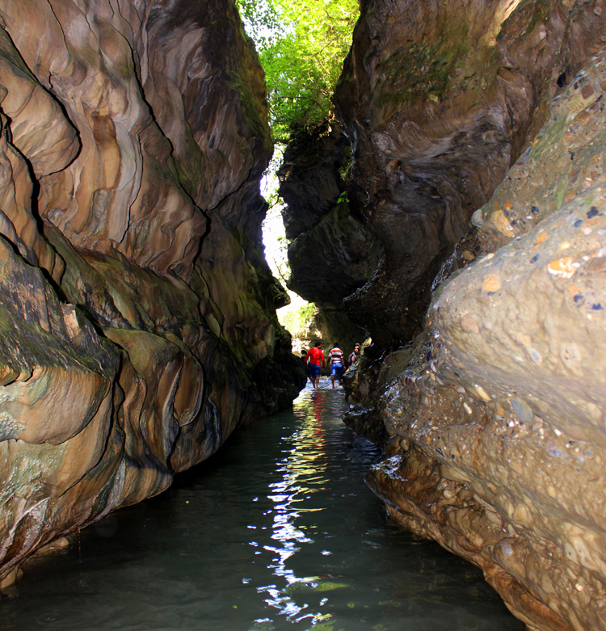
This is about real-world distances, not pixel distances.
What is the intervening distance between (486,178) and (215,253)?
579cm

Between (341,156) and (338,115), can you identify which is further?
(341,156)

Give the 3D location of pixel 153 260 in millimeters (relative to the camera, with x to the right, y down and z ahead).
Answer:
(-2271, -832, 6895)

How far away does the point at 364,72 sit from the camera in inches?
316

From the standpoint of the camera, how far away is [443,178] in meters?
8.22

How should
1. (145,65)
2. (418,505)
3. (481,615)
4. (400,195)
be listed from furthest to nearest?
(400,195) > (145,65) > (418,505) > (481,615)

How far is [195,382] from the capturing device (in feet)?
20.5

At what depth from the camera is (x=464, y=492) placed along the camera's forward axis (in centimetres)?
399

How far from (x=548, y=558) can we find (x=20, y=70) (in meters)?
5.02

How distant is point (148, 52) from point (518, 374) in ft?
23.7

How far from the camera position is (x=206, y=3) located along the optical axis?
7555 millimetres

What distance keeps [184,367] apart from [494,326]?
4.43 metres

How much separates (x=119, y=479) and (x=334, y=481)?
2794mm

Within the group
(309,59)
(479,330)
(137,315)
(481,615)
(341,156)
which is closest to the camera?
(479,330)

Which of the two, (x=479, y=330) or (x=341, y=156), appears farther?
(x=341, y=156)

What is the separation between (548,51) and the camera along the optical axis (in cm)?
483

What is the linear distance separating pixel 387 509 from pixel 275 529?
126 centimetres

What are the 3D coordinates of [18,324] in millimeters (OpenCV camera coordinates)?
(-1796, 56, 2869)

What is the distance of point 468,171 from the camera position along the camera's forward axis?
759 centimetres

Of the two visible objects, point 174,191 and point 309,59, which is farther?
point 309,59

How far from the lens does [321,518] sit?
187 inches

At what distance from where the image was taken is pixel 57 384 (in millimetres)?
2945

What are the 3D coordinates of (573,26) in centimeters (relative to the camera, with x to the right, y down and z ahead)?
(238, -255, 401)
